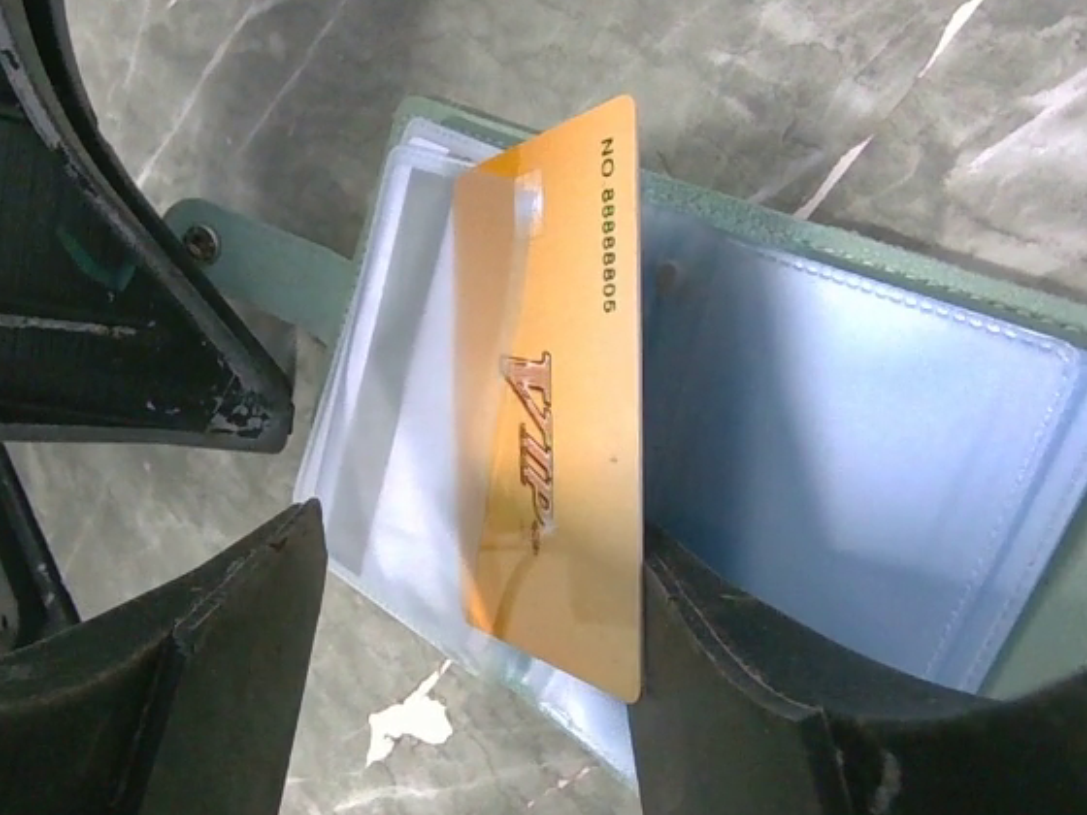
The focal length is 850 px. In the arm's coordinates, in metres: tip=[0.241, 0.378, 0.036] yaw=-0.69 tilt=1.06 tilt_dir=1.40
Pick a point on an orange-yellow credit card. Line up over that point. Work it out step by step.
Orange-yellow credit card: at (546, 202)
Spot straight below the gripper: (468, 526)
Offset right in the image ≈ 0.023 m
Offset up in the image ≈ 0.053 m
Image right, in the arm's axes = (cos(yaw), sin(yaw)) = (cos(-0.69), sin(-0.69)) = (0.771, -0.637)
Image up, in the arm's axes = (-sin(yaw), cos(yaw)) = (0.637, 0.771)
Move = offset right × image right + offset up × image up = 0.023 × (0.771, -0.637) + 0.053 × (0.637, 0.771) = (0.051, 0.026) m
Target = tip + move = (0.241, 0.378) + (0.051, 0.026) = (0.292, 0.404) m
Length of the move = √(0.051² + 0.026²) = 0.057 m
Lined up already (within 0.02 m)? 0.057 ≥ 0.02, so no
